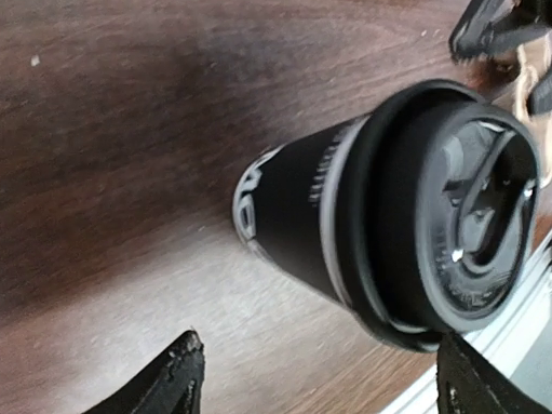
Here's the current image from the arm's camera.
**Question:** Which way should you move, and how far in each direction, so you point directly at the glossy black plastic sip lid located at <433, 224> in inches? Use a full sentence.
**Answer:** The in-plane displacement between the gripper axis and the glossy black plastic sip lid located at <433, 224> amounts to 1.1 inches right and 1.5 inches up.

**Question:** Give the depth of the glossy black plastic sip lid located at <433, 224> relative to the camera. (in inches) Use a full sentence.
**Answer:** The distance from the camera to the glossy black plastic sip lid located at <433, 224> is 3.4 inches.

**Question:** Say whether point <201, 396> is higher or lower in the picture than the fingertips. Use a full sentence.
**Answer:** In the picture, point <201, 396> appears lower than the fingertips.

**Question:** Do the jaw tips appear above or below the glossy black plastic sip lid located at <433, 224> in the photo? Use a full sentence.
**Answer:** The jaw tips appear below the glossy black plastic sip lid located at <433, 224> in the photo.

